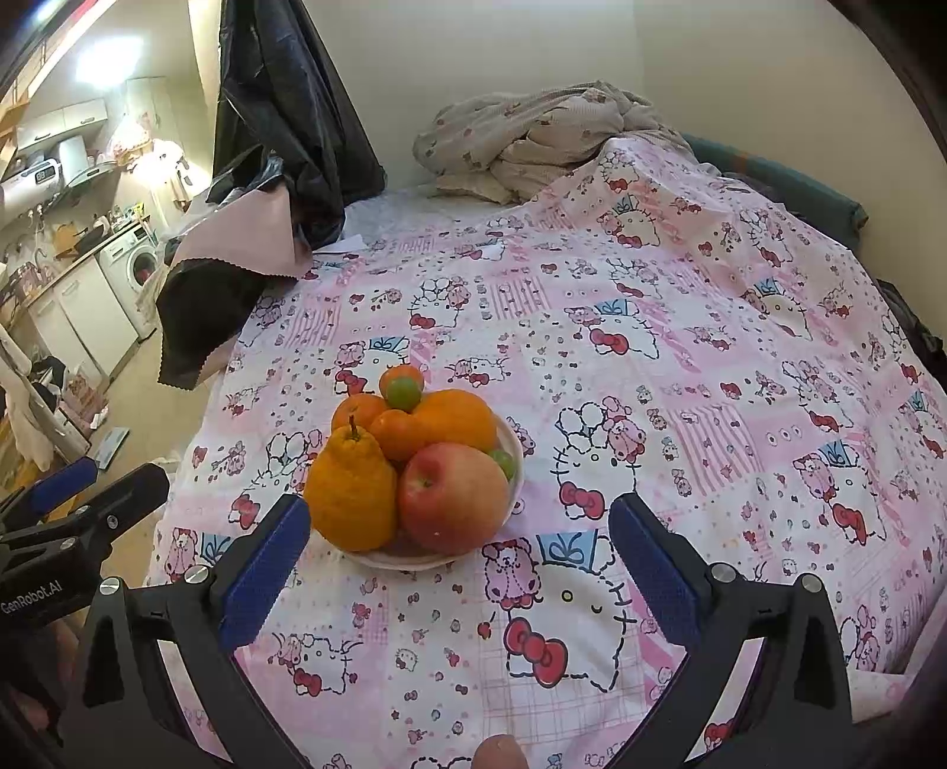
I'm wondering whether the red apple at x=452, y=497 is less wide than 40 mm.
No
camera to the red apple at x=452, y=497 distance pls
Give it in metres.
0.228 m
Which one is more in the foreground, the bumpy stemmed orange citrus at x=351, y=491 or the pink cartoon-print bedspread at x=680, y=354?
The bumpy stemmed orange citrus
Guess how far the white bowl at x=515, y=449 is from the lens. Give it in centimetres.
32.9 cm
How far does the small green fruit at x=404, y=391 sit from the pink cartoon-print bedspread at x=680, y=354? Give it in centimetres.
33.2 cm
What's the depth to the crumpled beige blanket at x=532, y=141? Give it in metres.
0.783 m
